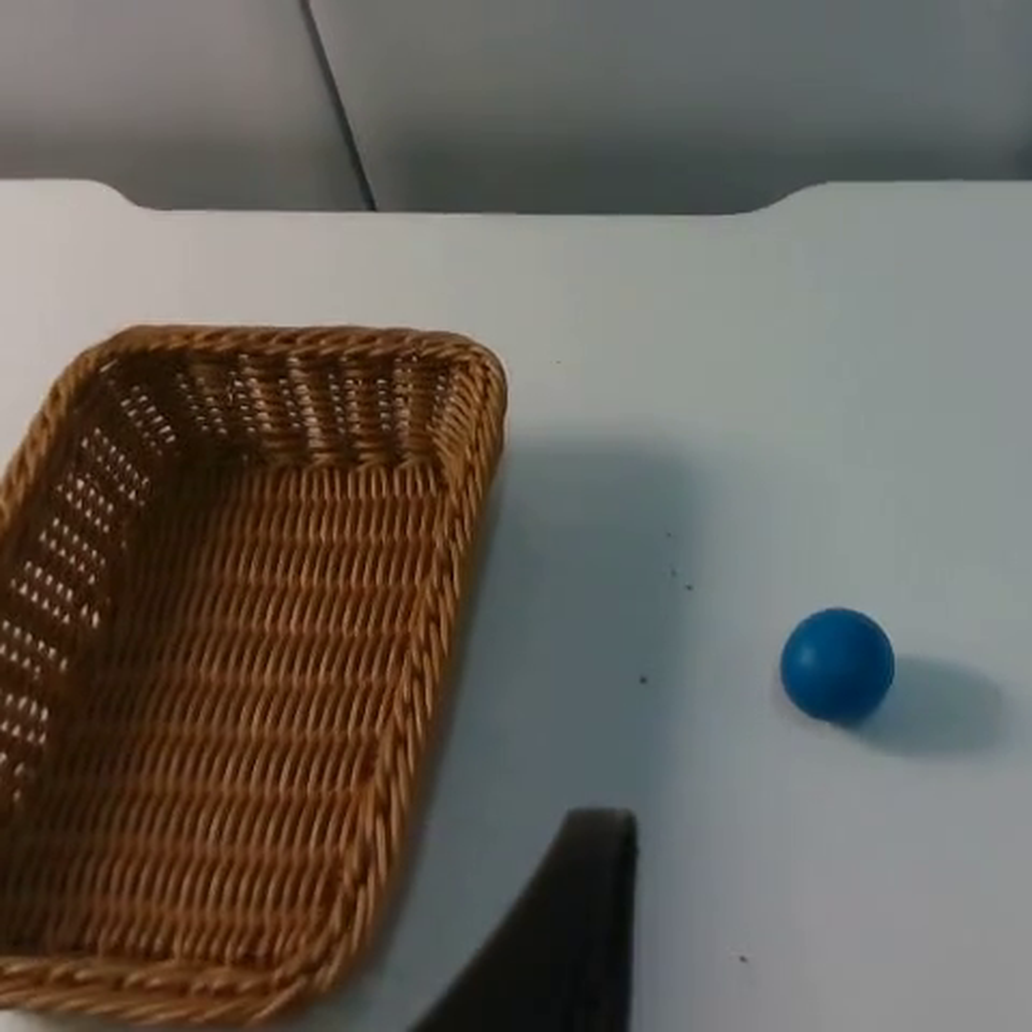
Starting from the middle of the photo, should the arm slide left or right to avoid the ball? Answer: left
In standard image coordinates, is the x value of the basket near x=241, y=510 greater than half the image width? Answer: no
